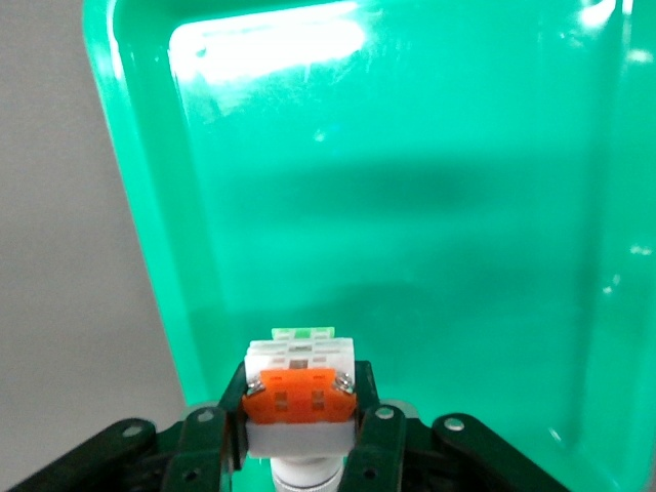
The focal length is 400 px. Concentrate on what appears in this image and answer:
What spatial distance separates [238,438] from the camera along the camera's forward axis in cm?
12.6

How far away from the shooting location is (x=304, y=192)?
0.697 ft

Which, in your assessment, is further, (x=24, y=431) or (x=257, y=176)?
(x=24, y=431)

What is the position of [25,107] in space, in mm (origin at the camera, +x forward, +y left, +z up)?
(202, 157, 74)

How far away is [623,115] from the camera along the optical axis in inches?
7.61

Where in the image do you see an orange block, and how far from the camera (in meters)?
[299,392], 0.123 meters

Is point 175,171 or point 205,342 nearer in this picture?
point 175,171

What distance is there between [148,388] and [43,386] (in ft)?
0.230

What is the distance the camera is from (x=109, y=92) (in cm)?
17.3

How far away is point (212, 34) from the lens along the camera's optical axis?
0.189 metres

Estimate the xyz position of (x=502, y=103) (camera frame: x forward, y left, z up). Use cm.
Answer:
(19.5, -8.5, 7.3)

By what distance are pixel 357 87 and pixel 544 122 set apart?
9.6 cm

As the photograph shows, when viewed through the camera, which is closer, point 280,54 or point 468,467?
point 468,467

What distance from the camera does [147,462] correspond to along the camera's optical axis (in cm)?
10.5

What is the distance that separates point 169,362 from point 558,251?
24.0 cm

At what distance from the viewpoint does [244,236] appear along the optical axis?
221mm

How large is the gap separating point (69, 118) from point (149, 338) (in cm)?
13.2

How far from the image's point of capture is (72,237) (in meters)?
0.224
